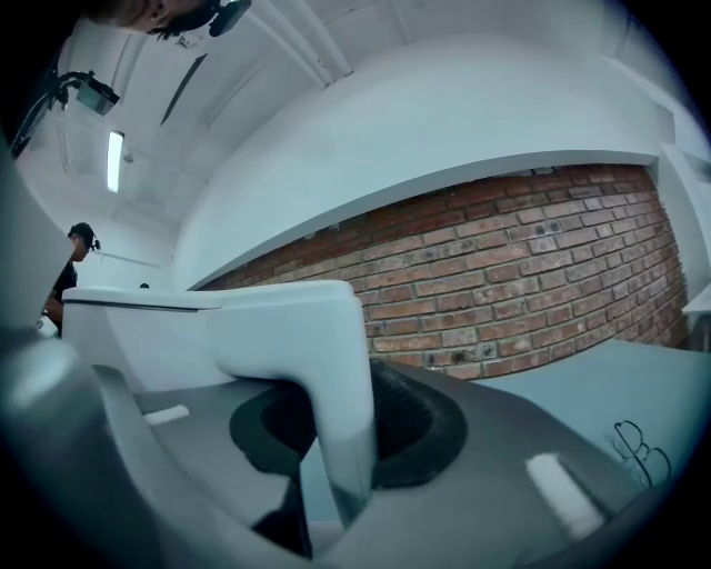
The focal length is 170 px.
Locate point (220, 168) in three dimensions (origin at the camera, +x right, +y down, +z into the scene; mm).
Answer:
(-1908, -1563, 1723)

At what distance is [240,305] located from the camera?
0.07 m

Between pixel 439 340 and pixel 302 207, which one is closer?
pixel 439 340

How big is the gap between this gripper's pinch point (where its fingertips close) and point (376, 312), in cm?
49.2

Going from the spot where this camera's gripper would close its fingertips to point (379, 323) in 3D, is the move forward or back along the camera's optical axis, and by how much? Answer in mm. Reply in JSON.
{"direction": "forward", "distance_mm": 467}

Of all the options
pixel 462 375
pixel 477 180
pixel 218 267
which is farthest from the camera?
pixel 218 267

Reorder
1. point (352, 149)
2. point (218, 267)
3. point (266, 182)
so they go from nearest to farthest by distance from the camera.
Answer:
point (352, 149) < point (266, 182) < point (218, 267)

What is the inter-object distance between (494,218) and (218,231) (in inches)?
70.55

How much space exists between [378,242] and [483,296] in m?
0.41

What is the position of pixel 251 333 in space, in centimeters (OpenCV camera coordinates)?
(-4.8, 2.5, 6.8)

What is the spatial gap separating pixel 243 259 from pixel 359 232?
2.479 feet

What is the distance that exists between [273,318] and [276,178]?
1097 millimetres

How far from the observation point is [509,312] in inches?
15.40

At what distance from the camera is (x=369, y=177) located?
561 mm

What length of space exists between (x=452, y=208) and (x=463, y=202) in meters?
0.05

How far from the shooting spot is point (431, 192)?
1.847 feet

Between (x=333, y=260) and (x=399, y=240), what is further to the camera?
(x=333, y=260)

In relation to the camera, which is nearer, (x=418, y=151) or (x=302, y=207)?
(x=418, y=151)

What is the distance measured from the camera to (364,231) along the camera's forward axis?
671 millimetres

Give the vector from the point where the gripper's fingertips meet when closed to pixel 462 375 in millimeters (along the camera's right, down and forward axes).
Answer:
(333, 240, 311)

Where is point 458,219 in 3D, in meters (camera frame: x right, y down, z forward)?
(0.354, -0.205, 0.508)

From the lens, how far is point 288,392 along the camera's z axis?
2.59 inches

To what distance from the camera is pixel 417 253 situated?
558mm

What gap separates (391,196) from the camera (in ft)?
1.86

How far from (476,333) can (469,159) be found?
546mm

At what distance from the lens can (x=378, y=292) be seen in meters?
0.60

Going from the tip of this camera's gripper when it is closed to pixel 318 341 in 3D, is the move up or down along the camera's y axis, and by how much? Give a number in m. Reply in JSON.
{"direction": "up", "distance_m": 0.026}
